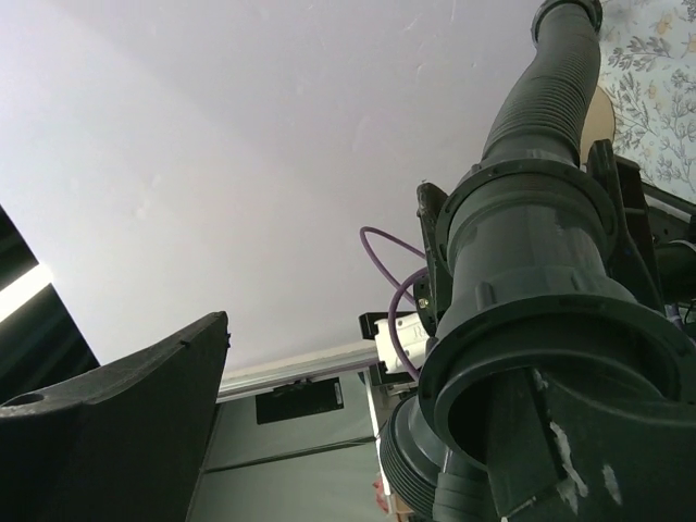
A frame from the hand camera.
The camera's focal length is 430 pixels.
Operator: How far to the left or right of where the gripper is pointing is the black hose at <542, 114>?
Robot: 0.093m right
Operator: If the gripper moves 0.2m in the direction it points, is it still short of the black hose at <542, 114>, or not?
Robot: No
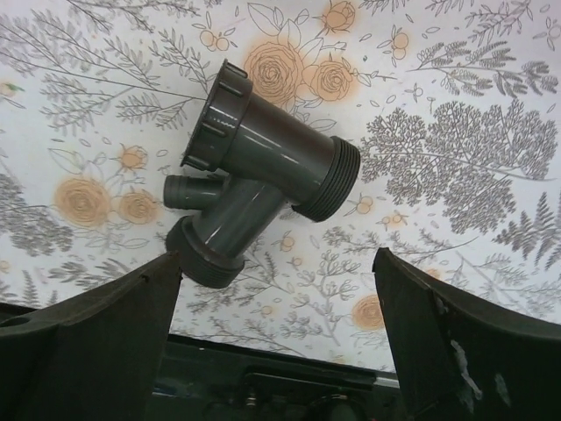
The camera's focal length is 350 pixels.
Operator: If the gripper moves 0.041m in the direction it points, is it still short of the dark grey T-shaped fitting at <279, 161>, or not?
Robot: Yes
